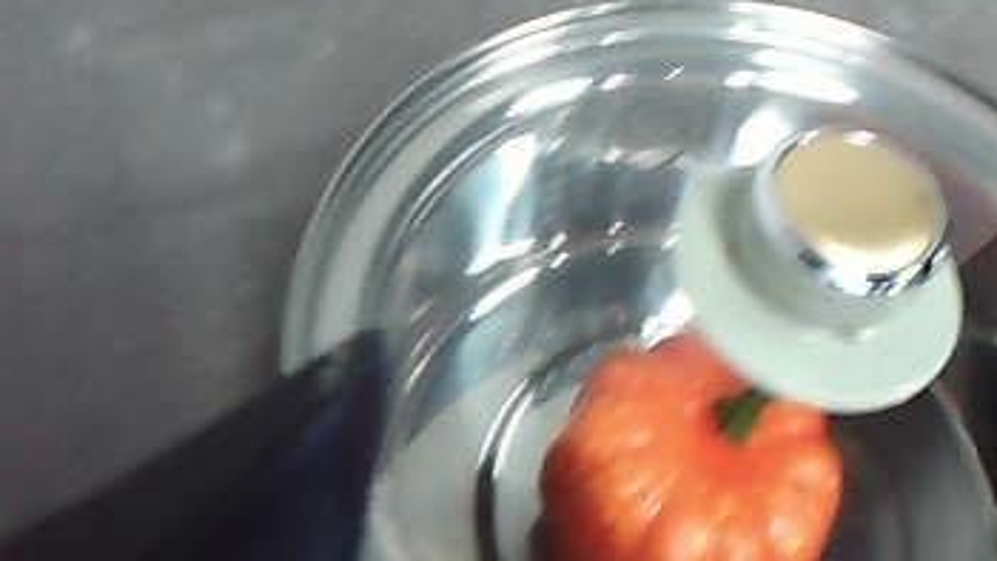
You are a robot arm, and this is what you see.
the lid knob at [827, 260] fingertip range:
6 inches
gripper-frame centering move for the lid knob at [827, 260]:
right by 1 inch; down by 2 inches
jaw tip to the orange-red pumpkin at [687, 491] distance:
8 inches
